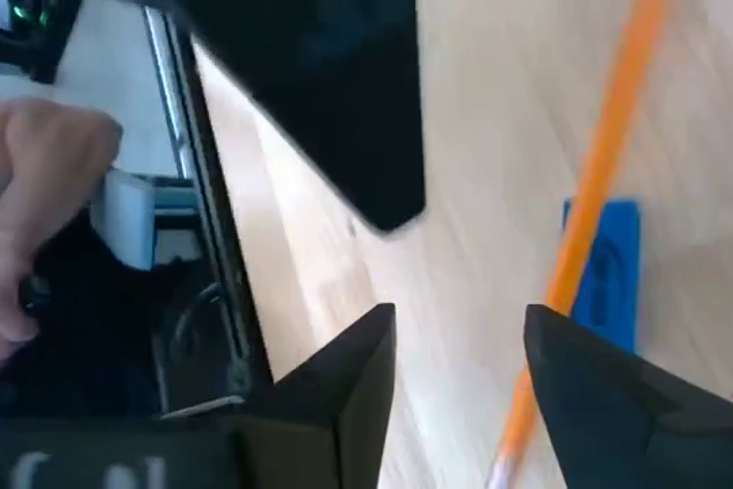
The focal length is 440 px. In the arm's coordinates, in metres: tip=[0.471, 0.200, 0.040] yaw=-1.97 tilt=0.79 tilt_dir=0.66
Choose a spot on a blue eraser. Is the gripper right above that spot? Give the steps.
Blue eraser: pixel (616, 277)
Going straight down, the gripper lands at: (550, 299)
Offset right in the picture ≈ 0.022 m
Offset up in the picture ≈ 0.009 m
Picture right, in the arm's axes = (cos(yaw), sin(yaw)) = (cos(-1.97), sin(-1.97)) = (-0.389, -0.921)
Picture up, in the arm's axes = (-sin(yaw), cos(yaw)) = (0.921, -0.389)
Move = offset right · picture right + offset up · picture up = 0.022 · (-0.389, -0.921) + 0.009 · (0.921, -0.389) = (0.000, -0.024) m
New position = tip + move = (0.471, 0.200) + (0.000, -0.024) = (0.471, 0.176) m
Distance to move = √(0.000² + (-0.024)²) = 0.024 m
Lined up (within 0.02 m)? 0.024 ≥ 0.02, so no
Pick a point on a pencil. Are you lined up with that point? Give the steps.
Pencil: pixel (602, 160)
Going straight down, the gripper lands at: (550, 299)
Offset right in the picture ≈ 0.018 m
Offset up in the picture ≈ 0.042 m
Picture right, in the arm's axes = (cos(yaw), sin(yaw)) = (cos(-1.97), sin(-1.97)) = (-0.389, -0.921)
Picture up, in the arm's axes = (-sin(yaw), cos(yaw)) = (0.921, -0.389)
Move = offset right · picture right + offset up · picture up = 0.018 · (-0.389, -0.921) + 0.042 · (0.921, -0.389) = (0.032, -0.033) m
New position = tip + move = (0.471, 0.200) + (0.032, -0.033) = (0.503, 0.167) m
Distance to move = √(0.032² + (-0.033)²) = 0.046 m
Lined up (within 0.02 m)? 0.046 ≥ 0.02, so no
